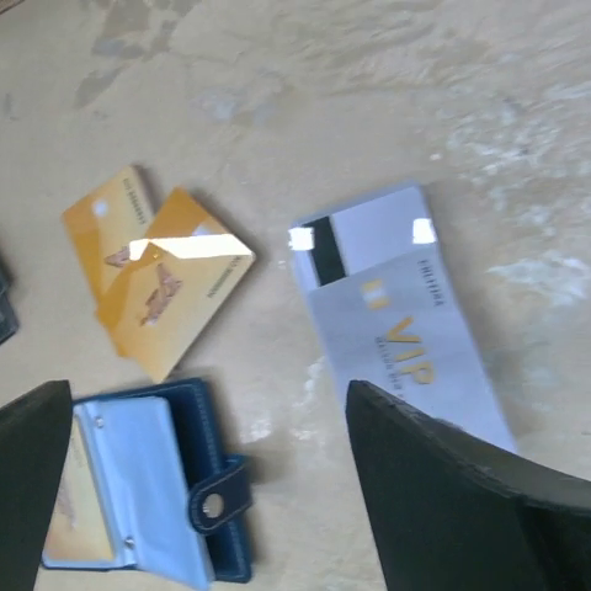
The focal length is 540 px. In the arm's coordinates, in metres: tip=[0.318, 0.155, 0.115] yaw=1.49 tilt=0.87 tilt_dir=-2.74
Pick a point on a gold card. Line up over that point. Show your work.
Gold card: pixel (186, 267)
Spot straight below the gripper: (314, 352)
Offset right in the picture: about -0.064 m
Offset up in the picture: about 0.036 m
Picture right, in the arm's axes = (cos(yaw), sin(yaw)) = (cos(1.49), sin(1.49)) = (0.081, 0.997)
Picture up, in the arm's axes = (-sin(yaw), cos(yaw)) = (-0.997, 0.081)
Move = offset right * picture right + offset up * picture up = -0.064 * (0.081, 0.997) + 0.036 * (-0.997, 0.081) = (-0.041, -0.061) m
Goal = tip + move = (0.318, 0.155) + (-0.041, -0.061) = (0.277, 0.094) m
Length of the move = sqrt((-0.041)^2 + (-0.061)^2) = 0.073 m
Lined up already (within 0.02 m)? 0.073 >= 0.02, so no
